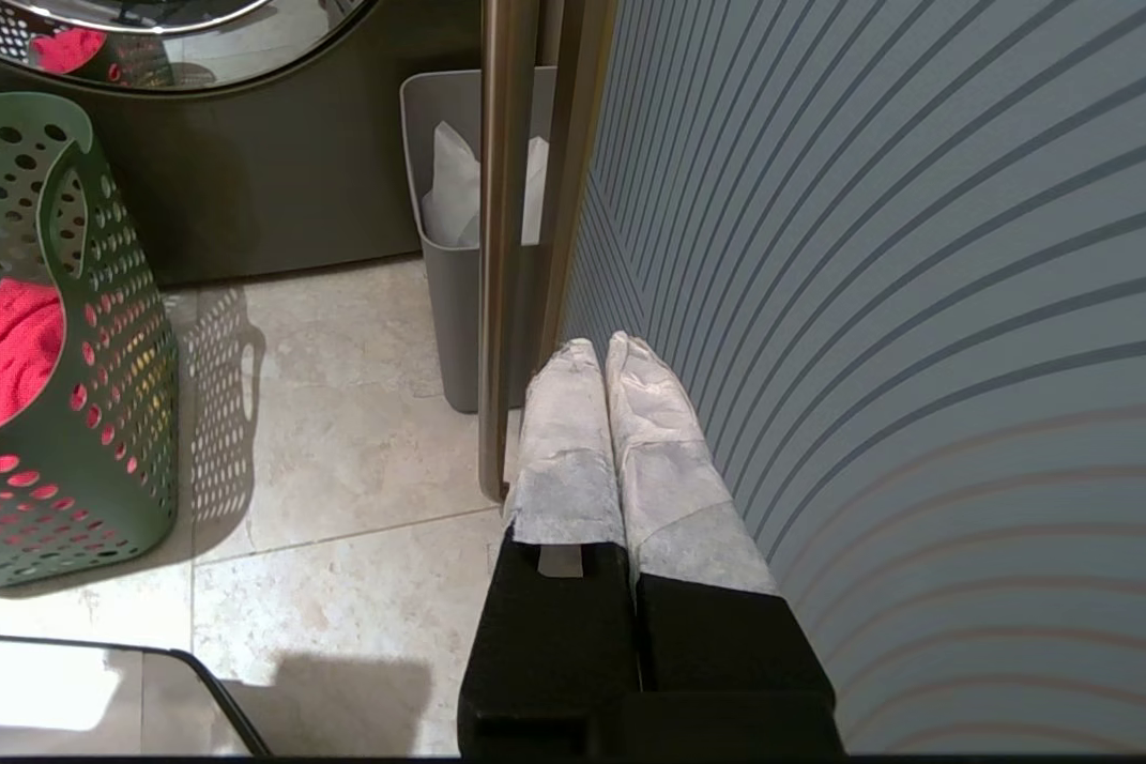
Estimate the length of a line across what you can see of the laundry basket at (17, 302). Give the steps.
Actual span: about 46.3 cm
Edges: (17, 94), (17, 582)
Span in pixels = 582 - 94 = 488 px
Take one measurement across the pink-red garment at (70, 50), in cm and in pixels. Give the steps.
Actual span: about 6.3 cm
Edges: (38, 59), (104, 41)
Span in pixels = sqrt((104 - 38)^2 + (59 - 41)^2) = 68 px
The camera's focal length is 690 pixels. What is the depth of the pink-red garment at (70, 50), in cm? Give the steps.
Depth = focal length * actual span / span in pixels = 690 * 6.3 / 68 = 63.9 cm
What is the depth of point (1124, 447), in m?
0.147
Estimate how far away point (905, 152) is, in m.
0.189
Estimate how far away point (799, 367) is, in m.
0.256
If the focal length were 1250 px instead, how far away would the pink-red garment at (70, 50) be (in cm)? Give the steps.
Depth = focal length * actual span / span in pixels = 1250 * 6.3 / 68 = 115.8 cm
